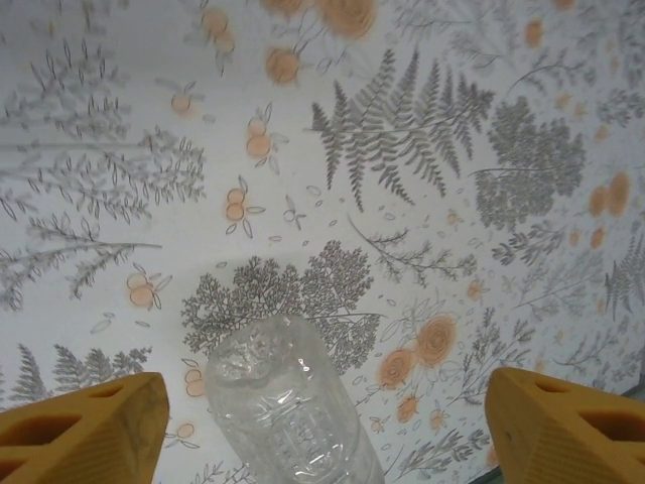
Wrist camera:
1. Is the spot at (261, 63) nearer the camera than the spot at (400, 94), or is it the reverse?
the spot at (261, 63)
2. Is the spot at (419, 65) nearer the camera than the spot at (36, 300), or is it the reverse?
the spot at (36, 300)
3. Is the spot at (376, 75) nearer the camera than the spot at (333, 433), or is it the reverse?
the spot at (333, 433)
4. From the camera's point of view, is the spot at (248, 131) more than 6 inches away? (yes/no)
yes
